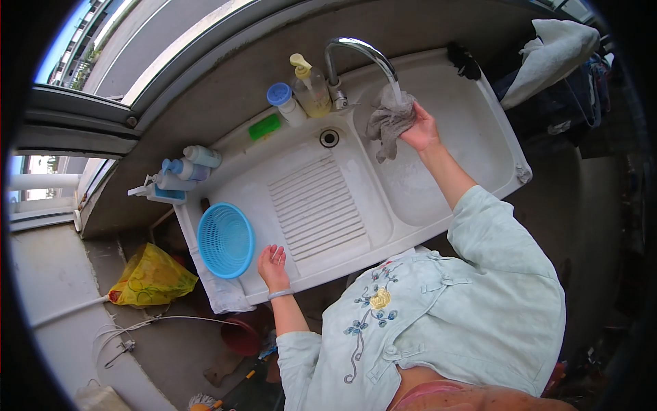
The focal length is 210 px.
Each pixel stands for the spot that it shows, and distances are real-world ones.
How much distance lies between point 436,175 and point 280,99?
1.308ft

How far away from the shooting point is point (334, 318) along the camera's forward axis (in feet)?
1.04

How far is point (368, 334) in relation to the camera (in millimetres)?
253

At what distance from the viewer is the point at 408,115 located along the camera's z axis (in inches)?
17.17

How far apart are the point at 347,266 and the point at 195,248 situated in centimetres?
56.1

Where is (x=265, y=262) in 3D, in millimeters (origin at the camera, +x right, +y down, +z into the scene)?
(-174, 131, 502)

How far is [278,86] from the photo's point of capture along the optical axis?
0.44 metres

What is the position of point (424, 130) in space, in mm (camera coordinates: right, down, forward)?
(207, -181, 435)

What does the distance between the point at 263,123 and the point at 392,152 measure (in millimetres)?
402

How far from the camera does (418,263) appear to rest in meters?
0.32

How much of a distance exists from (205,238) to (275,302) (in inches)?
16.57

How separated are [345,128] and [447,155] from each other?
378 mm

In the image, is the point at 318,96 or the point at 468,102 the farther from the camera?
the point at 468,102

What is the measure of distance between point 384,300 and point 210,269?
0.63 m

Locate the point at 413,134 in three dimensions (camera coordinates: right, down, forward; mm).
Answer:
(184, -175, 450)

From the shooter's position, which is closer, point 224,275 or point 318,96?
point 318,96

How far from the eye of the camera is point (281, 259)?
22.90 inches

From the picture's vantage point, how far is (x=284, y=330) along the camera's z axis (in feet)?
1.36

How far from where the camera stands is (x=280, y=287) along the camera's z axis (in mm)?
475

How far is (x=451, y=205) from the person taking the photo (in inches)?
15.26
